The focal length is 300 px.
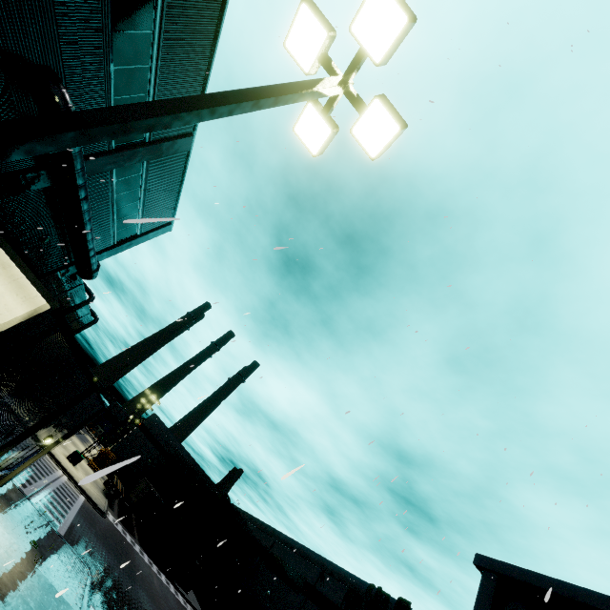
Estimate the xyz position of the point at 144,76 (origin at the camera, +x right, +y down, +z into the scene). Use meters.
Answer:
(-6.03, -8.57, 11.45)

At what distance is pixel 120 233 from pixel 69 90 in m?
10.3

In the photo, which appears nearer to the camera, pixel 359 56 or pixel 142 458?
pixel 359 56

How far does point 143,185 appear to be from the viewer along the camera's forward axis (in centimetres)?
1650

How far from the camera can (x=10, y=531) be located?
12086 millimetres

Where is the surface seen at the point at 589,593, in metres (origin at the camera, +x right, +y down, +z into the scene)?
(15.07, 15.27, 16.16)

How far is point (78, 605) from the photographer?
12.4 meters

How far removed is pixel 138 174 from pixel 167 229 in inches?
260

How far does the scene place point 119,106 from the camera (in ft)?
8.76

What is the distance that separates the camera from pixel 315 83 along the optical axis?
4.36 meters

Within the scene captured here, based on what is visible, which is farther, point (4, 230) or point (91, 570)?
point (91, 570)

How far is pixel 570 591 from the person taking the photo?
658 inches

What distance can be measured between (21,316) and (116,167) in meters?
13.5

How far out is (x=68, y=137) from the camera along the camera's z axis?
95.0 inches

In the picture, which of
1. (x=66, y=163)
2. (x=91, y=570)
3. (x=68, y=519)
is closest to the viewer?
(x=66, y=163)

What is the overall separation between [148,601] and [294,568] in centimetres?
1630

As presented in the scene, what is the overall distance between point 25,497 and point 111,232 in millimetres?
14750

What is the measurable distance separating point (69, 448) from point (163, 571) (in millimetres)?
18582

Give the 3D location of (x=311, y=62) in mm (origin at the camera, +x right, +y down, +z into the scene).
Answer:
(101, -3952, 4969)

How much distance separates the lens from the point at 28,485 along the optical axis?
1828 cm

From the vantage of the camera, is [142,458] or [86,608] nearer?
[86,608]

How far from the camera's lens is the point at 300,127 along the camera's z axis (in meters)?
5.70

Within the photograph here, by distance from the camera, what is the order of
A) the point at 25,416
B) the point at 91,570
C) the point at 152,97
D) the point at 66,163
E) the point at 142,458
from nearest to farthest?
the point at 25,416 → the point at 66,163 → the point at 152,97 → the point at 91,570 → the point at 142,458
